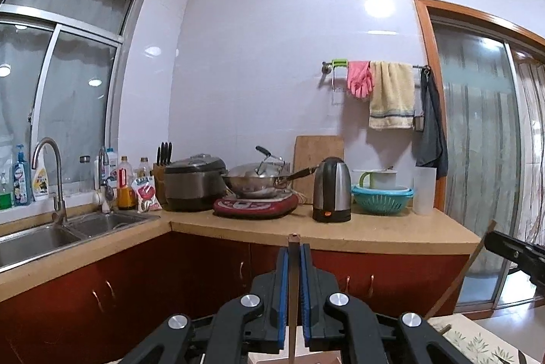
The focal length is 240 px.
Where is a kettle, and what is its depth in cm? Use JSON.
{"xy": [333, 180], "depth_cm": 80.6}
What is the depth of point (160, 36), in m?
1.188
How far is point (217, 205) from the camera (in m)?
0.917
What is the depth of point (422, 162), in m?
0.992
